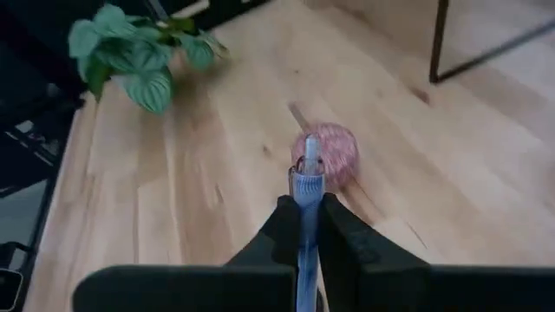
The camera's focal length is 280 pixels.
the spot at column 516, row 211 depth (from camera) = 8.6 inches
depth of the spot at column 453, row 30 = 14.4 inches
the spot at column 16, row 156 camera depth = 63.5 inches
